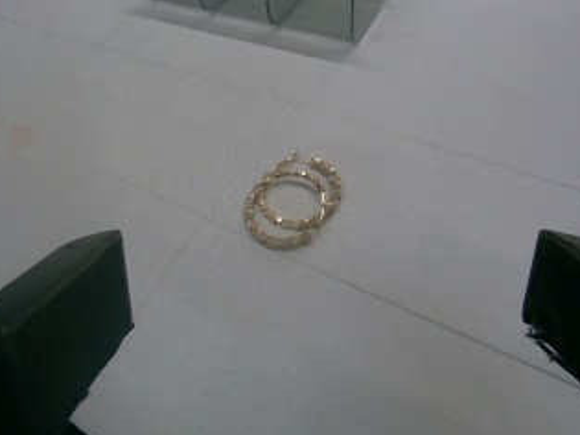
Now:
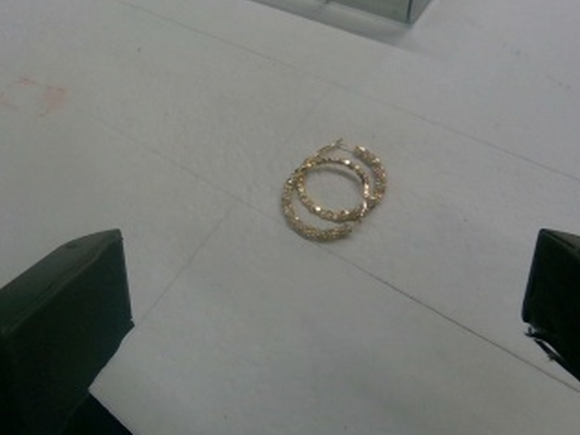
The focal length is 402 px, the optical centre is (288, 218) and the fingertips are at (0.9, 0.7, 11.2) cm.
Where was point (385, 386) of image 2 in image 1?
[354, 382]
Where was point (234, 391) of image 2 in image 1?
[209, 401]
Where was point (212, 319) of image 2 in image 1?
[184, 334]
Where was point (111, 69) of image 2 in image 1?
[76, 105]
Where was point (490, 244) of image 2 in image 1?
[442, 238]
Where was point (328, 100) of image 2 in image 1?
[284, 118]
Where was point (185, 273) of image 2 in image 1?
[156, 292]
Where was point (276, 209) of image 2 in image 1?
[239, 223]
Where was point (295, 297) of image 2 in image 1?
[262, 305]
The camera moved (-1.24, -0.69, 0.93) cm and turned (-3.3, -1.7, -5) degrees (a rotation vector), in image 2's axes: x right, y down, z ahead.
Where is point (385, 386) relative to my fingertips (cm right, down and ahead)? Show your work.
Match in image 1: (354, 382)
Lens distortion: small
With the camera's turn undone = (354, 382) rotated by (3.3, 1.7, 5) degrees = (351, 362)
Shift in x = 351 - 385 = -34 px
Pixels from centre = 351 - 288 = 63 px
Depth = (focal length · move right - pixels from centre · move ahead) / shift = (402 · (-1.24) - 63 · 0.93) / (-34) = (-498.48 - 58.59) / (-34) = -557.07 / (-34) = 16.4 cm
Right of the camera = (x - centre x) · depth / focal length = (385 - 288) · 16.4 / 402 = 4.0 cm
Down from the camera = (y - centre y) · depth / focal length = (386 - 218) · 16.4 / 402 = 6.9 cm
From the fingertips = (right, down, depth) - fingertips = (4.0, 6.9, 16.4) - (0.9, 0.7, 11.2) = (3.1, 6.2, 5.2) cm
Would the fingertips close on that exact spot? no
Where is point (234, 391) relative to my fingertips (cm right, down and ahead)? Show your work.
Match in image 1: (209, 401)
Lens distortion: small
With the camera's turn undone = (209, 401) rotated by (3.3, 1.7, 5) degrees = (209, 366)
Shift in x = 209 - 234 = -25 px
Pixels from centre = 209 - 288 = -79 px
Depth = (focal length · move right - pixels from centre · move ahead) / shift = (402 · (-1.24) - (-79) · 0.93) / (-25) = (-498.48 - (-73.47)) / (-25) = -425.01 / (-25) = 17.0 cm
Right of the camera = (x - centre x) · depth / focal length = (234 - 288) · 17.0 / 402 = -2.3 cm
Down from the camera = (y - centre y) · depth / focal length = (391 - 218) · 17.0 / 402 = 7.3 cm
From the fingertips = (right, down, depth) - fingertips = (-2.3, 7.3, 17.0) - (0.9, 0.7, 11.2) = (-3.2, 6.6, 5.8) cm
Would the fingertips close on that exact spot? no
